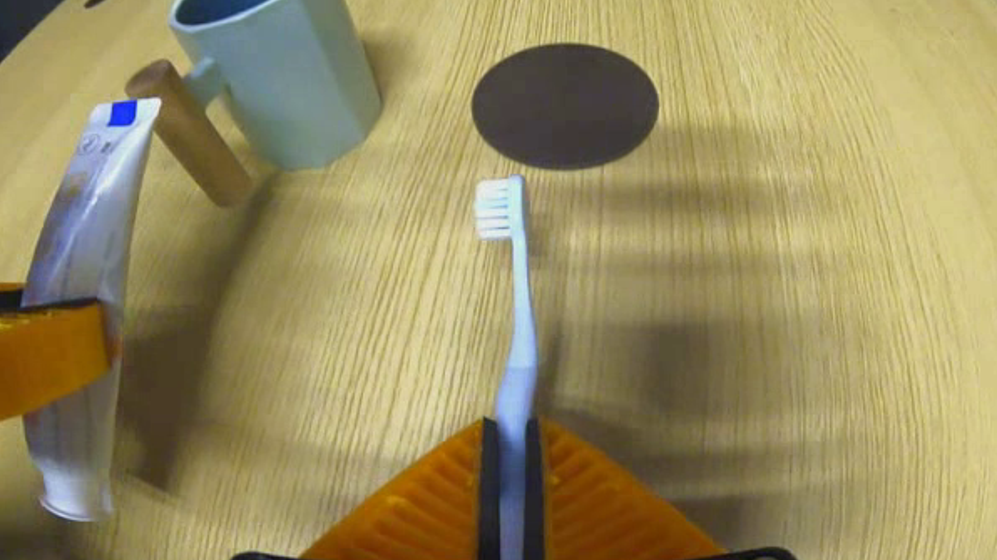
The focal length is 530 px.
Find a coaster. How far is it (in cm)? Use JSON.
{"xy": [566, 106], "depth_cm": 24.4}
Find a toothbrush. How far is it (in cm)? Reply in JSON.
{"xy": [522, 338], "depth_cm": 15.7}
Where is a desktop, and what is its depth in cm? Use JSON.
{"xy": [852, 286], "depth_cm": 17.3}
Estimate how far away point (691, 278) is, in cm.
18.5
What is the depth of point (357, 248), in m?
0.209
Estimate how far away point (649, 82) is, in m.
0.249
